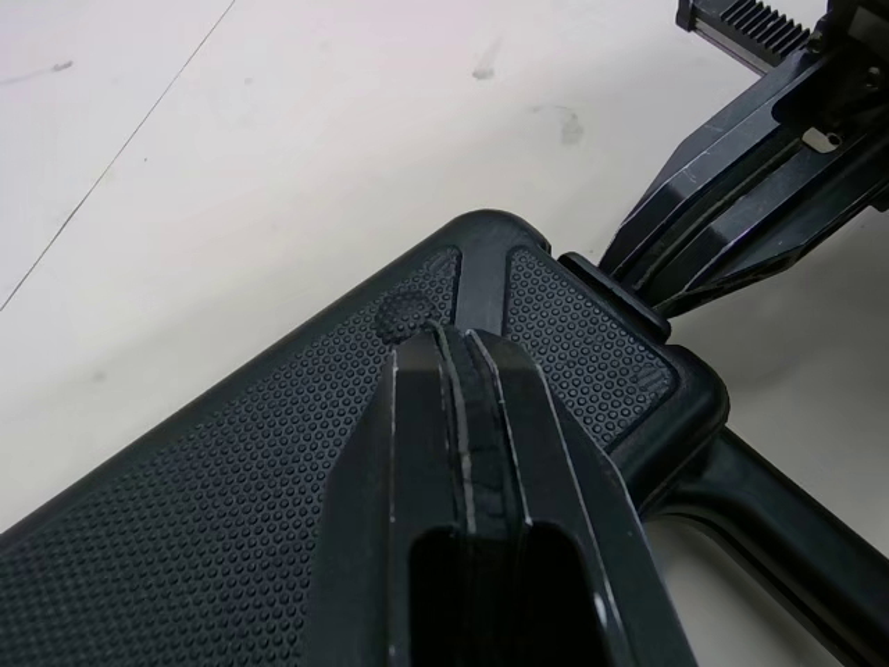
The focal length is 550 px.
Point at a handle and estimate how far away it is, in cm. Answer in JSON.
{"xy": [778, 507], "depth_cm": 9.8}
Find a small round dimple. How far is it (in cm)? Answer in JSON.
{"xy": [406, 313], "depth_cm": 11.3}
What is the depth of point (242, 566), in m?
0.09
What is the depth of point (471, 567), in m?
0.06
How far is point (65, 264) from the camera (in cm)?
20.0
